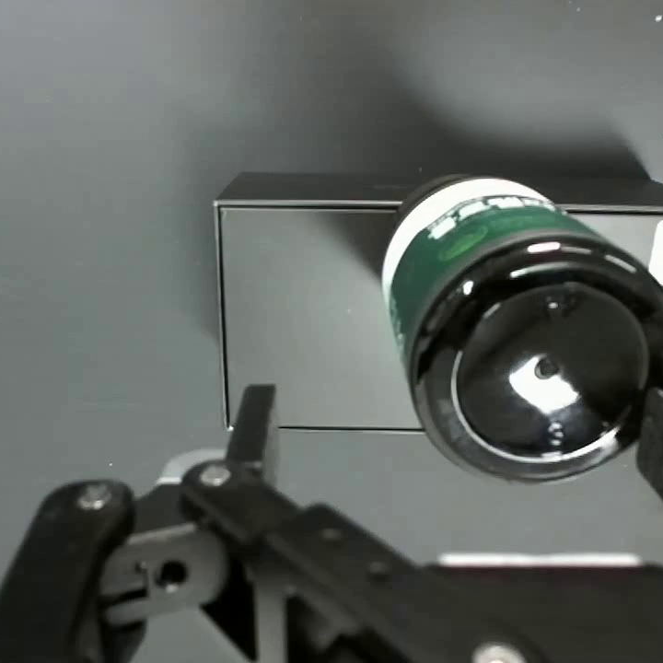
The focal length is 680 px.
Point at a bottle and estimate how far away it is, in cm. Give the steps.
Position in the image: (536, 328)
Opposite edges: (434, 443), (584, 225)
Size in pixels = √((584 − 434)² + (443 − 225)²) = 265 px
Real size ≈ 6.0 cm
Depth = focal length × real size ÷ size in pixels = 680 × 6.0 ÷ 265 = 15.4 cm
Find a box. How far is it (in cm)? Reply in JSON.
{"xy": [302, 224], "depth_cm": 25.8}
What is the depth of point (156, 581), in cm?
11.2
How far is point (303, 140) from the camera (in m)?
0.32
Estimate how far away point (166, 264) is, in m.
0.34
